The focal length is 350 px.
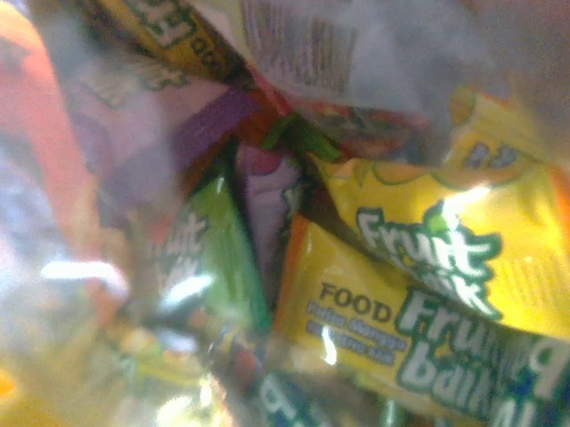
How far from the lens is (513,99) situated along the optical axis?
7.3 cm

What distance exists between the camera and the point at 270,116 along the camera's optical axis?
0.104 m

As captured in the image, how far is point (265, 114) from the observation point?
0.342ft

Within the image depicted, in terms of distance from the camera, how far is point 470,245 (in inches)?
2.70

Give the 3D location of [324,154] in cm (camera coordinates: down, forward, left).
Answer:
(-1.7, 9.8, -1.1)

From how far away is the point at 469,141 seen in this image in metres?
0.076

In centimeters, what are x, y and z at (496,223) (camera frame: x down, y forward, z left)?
(0.2, 6.7, -4.1)

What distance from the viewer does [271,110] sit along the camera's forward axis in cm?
10.4

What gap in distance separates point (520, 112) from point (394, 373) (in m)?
0.064

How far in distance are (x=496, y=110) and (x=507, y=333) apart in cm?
5.2

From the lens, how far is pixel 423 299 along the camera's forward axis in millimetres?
84

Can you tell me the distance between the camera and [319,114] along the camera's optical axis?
0.314 feet

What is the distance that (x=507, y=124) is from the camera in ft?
0.239

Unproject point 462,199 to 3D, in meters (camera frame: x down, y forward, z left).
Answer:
(-0.003, 0.069, -0.035)

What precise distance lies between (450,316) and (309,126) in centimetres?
6.2
